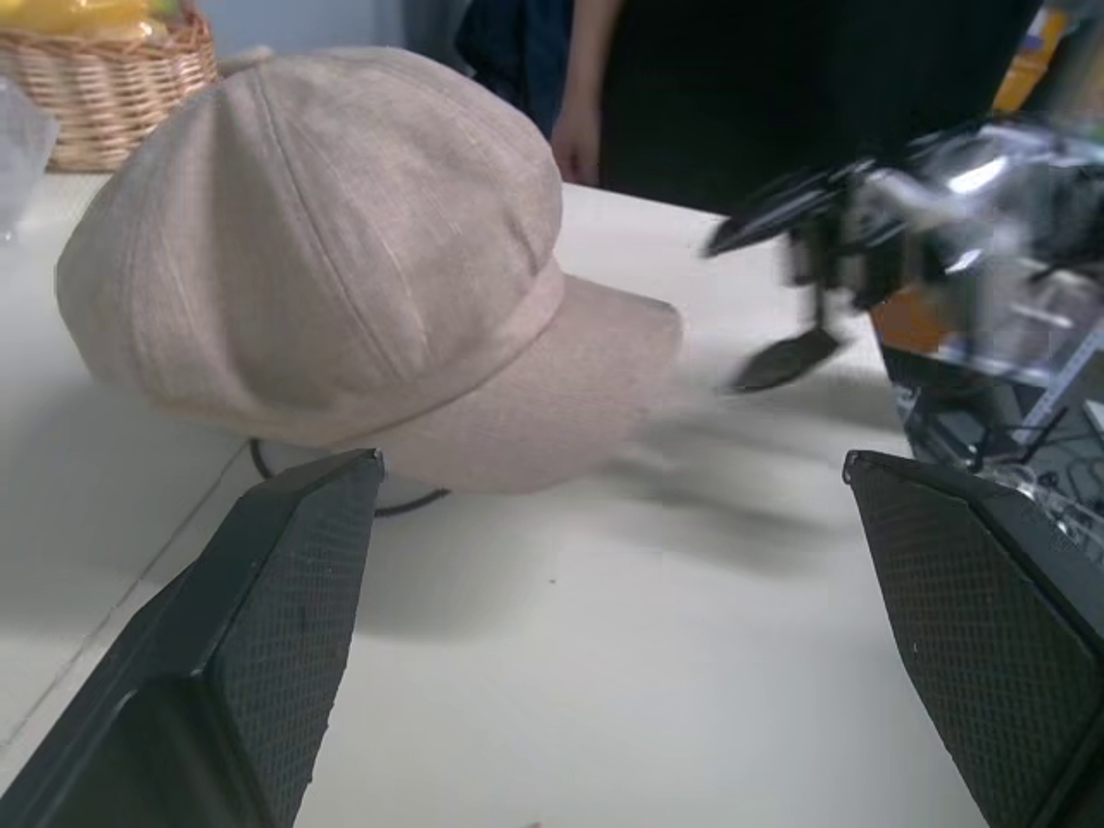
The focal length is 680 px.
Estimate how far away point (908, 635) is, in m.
0.09
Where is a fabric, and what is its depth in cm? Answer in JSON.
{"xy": [316, 266], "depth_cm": 18.6}
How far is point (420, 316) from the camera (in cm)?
19.7
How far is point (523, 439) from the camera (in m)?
0.23
